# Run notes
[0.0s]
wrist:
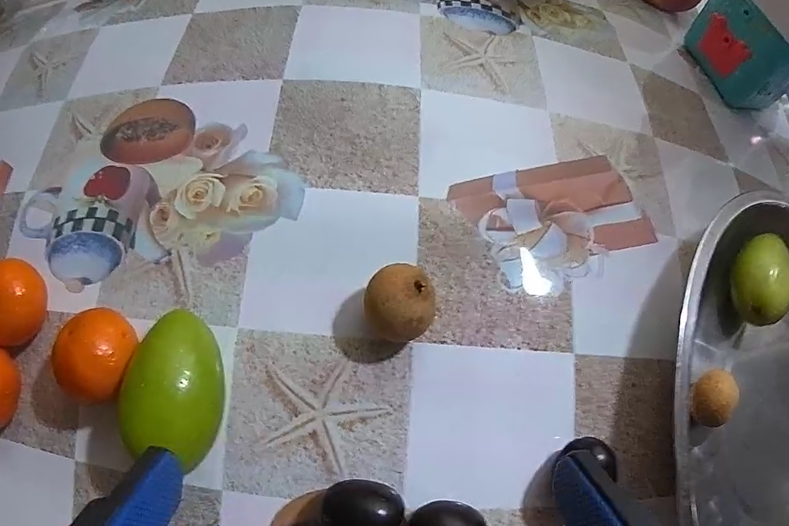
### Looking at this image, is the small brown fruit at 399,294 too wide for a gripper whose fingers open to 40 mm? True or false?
False

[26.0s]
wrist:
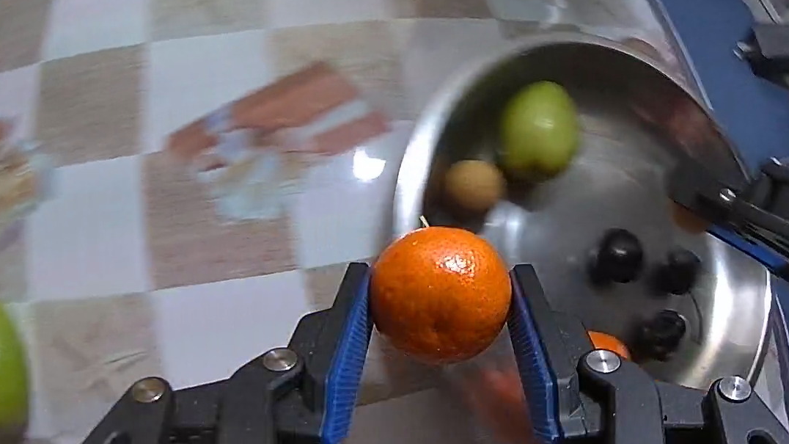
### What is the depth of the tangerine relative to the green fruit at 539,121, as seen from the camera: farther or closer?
Closer

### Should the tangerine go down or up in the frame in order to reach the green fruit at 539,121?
Up

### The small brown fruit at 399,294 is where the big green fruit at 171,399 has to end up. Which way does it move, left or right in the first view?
Right

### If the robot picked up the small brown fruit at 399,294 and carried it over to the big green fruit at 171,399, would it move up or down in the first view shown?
Down

